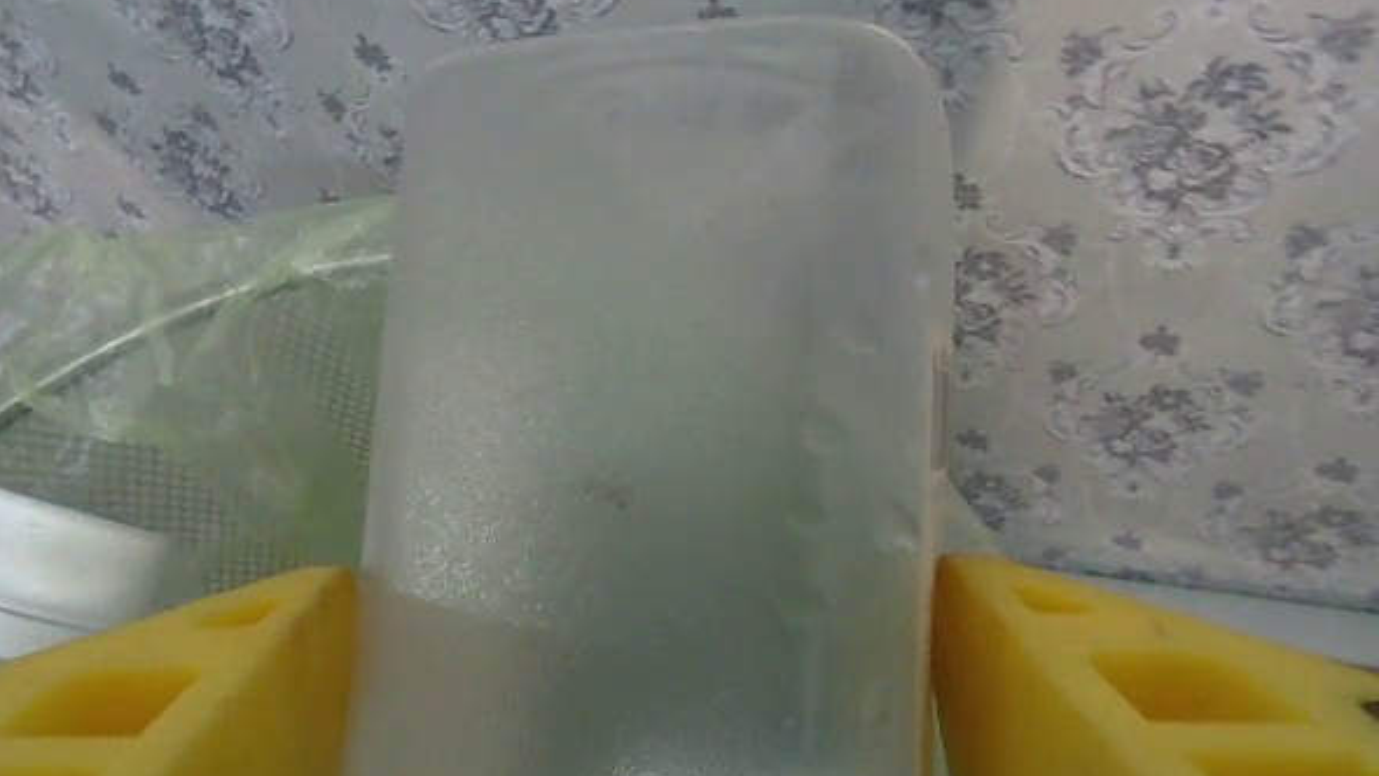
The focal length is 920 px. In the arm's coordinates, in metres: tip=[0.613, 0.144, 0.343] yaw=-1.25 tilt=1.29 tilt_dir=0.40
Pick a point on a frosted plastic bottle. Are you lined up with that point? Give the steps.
Frosted plastic bottle: pixel (655, 358)
Where the gripper would land if it went straight down: (644, 608)
Offset right in the picture ~ 0.007 m
Offset up in the picture ~ 0.016 m
Picture right, in the arm's axes = (cos(yaw), sin(yaw)) = (cos(-1.25), sin(-1.25)) = (0.315, -0.949)
Picture up, in the arm's axes = (-sin(yaw), cos(yaw)) = (0.949, 0.315)
Move = offset right * picture right + offset up * picture up = 0.007 * (0.315, -0.949) + 0.016 * (0.949, 0.315) = (0.017, -0.002) m
Goal = tip + move = (0.613, 0.144) + (0.017, -0.002) = (0.630, 0.142) m
Length of the move = sqrt(0.017**2 + (-0.002)**2) = 0.017 m
Lined up (within 0.02 m)? 0.017 < 0.02, so yes
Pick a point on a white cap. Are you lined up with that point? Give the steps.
White cap: pixel (24, 569)
Where the gripper would land if it went straight down: (644, 608)
Offset right in the picture ~ -0.093 m
Offset up in the picture ~ 0.022 m
Picture right, in the arm's axes = (cos(yaw), sin(yaw)) = (cos(-1.25), sin(-1.25)) = (0.315, -0.949)
Picture up, in the arm's axes = (-sin(yaw), cos(yaw)) = (0.949, 0.315)
Move = offset right * picture right + offset up * picture up = -0.093 * (0.315, -0.949) + 0.022 * (0.949, 0.315) = (-0.008, 0.095) m
Goal = tip + move = (0.613, 0.144) + (-0.008, 0.095) = (0.605, 0.239) m
Length of the move = sqrt((-0.008)**2 + 0.095**2) = 0.095 m
Lined up (within 0.02 m)? 0.095 >= 0.02, so no
